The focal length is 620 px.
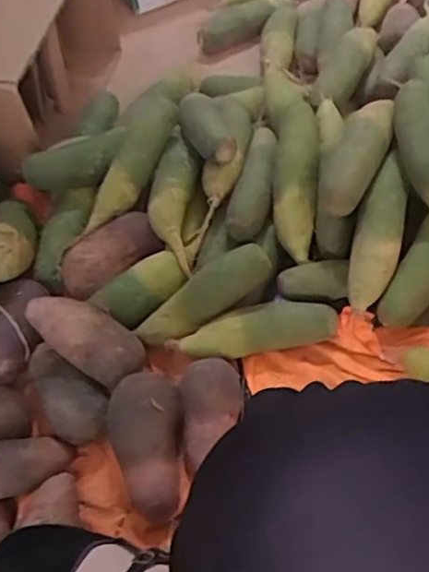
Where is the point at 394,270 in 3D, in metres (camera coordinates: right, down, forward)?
(0.221, -0.018, 0.751)

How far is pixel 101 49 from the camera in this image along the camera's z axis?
1256 millimetres

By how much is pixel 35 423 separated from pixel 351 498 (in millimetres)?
584

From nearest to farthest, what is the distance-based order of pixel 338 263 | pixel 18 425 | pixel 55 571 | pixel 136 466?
pixel 55 571
pixel 136 466
pixel 18 425
pixel 338 263

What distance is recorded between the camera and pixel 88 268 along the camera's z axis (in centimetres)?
83.5

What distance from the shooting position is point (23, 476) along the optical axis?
671mm

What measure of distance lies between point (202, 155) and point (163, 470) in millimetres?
453

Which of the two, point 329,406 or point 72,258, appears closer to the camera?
point 329,406

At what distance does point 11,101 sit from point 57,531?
1.940ft

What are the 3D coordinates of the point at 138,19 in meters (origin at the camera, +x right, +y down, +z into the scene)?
(-0.138, -0.504, 1.313)

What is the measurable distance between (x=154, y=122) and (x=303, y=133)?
0.651ft

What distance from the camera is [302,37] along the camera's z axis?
45.05 inches

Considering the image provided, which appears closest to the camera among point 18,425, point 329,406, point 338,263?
point 329,406

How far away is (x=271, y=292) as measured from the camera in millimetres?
876

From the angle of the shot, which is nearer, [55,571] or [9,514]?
[55,571]

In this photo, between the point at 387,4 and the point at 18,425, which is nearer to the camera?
the point at 18,425

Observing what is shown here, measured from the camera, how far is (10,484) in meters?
0.662

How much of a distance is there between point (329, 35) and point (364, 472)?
1.088 metres

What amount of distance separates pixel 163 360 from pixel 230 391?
5.16 inches

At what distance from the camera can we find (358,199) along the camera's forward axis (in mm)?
779

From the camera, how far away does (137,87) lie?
130.3cm

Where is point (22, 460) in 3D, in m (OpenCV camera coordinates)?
(-0.203, 0.188, 0.668)

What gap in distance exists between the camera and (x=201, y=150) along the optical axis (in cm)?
89.3
